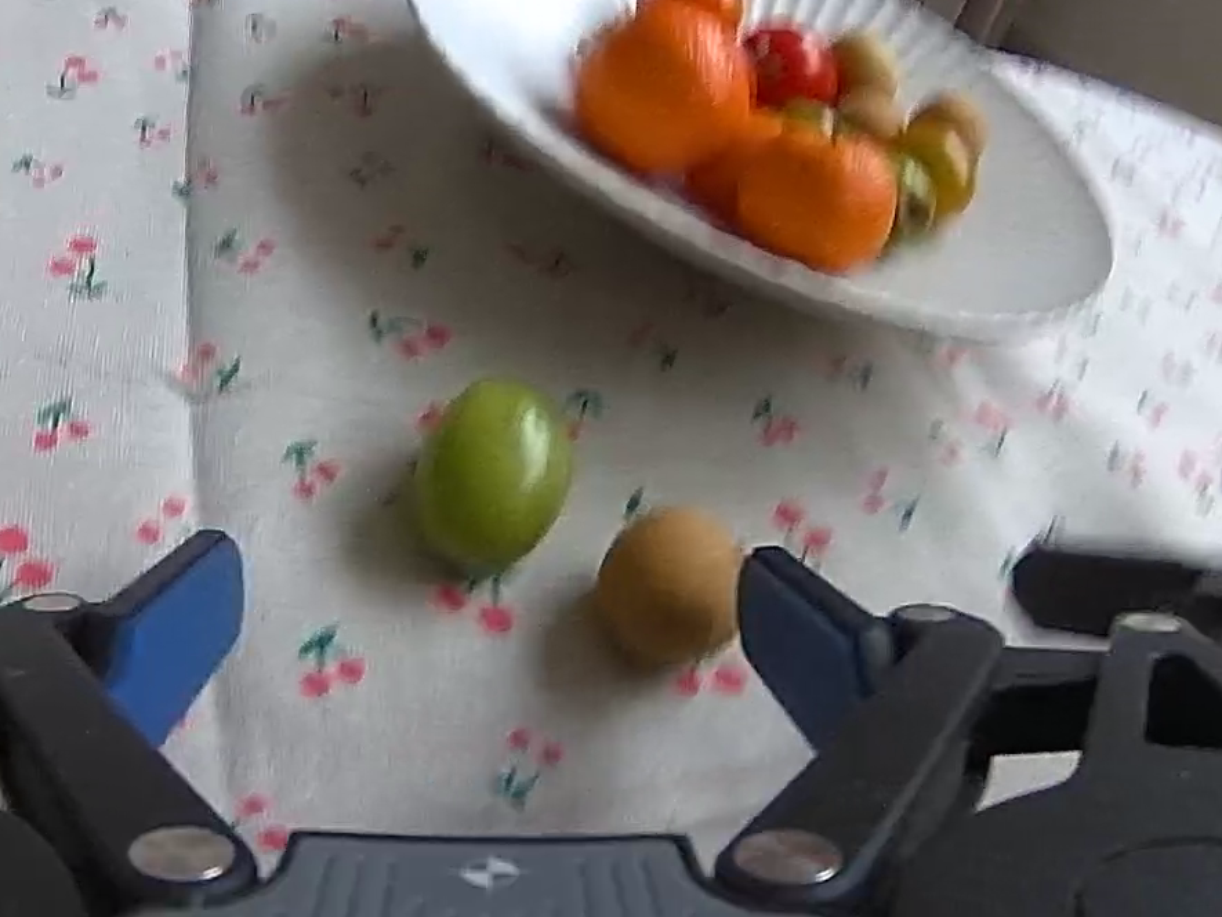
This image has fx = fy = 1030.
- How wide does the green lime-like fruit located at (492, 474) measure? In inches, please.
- 1.0 in
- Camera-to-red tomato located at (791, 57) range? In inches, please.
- 11.2 in
